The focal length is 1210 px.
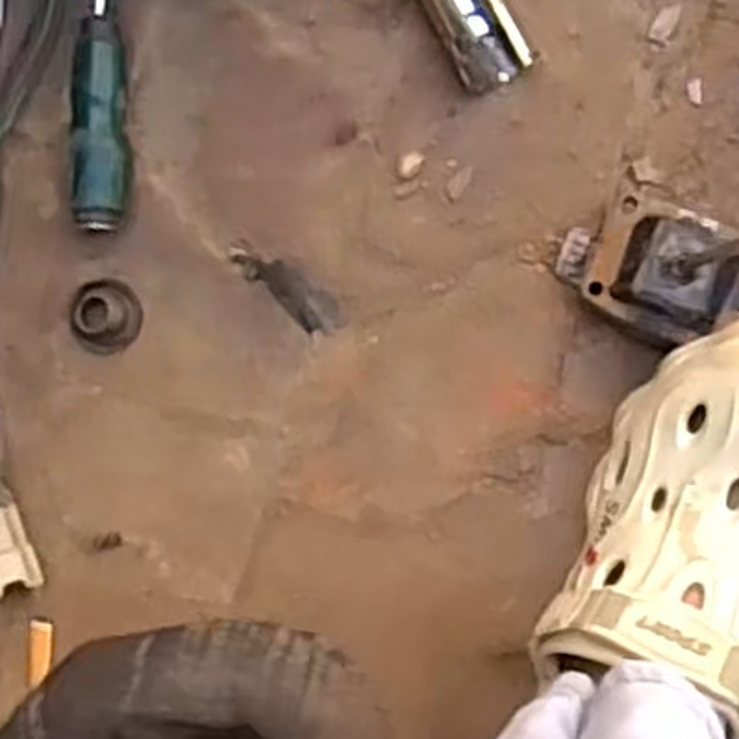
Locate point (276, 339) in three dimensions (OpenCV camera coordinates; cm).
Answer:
(-4.5, -1.4, 59.8)

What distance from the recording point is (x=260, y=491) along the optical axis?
1.985 ft

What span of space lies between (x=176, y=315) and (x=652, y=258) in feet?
0.781

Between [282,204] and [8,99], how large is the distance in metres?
0.146

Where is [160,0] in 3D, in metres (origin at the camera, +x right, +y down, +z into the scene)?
(-0.100, -0.178, 0.599)

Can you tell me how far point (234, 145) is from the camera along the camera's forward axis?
0.600m

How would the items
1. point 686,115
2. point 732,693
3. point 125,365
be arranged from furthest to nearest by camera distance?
point 125,365 → point 686,115 → point 732,693

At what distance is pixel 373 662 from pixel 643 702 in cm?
22.7

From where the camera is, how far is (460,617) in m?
0.591

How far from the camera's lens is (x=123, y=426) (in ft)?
2.043

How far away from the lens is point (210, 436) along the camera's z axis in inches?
24.13

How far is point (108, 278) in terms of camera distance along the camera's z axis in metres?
0.614

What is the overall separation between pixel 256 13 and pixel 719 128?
22.8cm

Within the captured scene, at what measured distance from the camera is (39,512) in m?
0.630

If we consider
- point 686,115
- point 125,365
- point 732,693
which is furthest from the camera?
point 125,365

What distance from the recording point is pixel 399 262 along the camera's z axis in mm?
589

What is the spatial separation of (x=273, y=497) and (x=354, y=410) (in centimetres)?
6.1

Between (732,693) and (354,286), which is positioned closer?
(732,693)

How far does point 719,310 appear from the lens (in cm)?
52.1

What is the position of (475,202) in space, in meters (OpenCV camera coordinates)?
(0.051, -0.080, 0.578)

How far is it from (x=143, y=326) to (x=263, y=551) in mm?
126

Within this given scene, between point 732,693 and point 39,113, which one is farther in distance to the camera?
point 39,113
